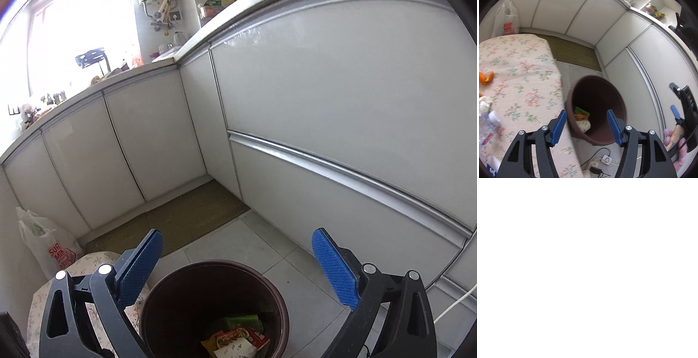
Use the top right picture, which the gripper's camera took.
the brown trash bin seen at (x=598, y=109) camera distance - 46.3 cm.
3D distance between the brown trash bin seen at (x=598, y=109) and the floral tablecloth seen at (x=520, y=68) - 42.1 cm.
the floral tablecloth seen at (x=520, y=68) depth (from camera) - 20.6 cm.
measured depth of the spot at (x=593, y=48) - 103.0 cm.
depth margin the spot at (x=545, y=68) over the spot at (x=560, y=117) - 16.4 cm.
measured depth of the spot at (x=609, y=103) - 40.2 cm.
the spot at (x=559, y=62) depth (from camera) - 65.2 cm.
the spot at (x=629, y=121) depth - 51.0 cm.
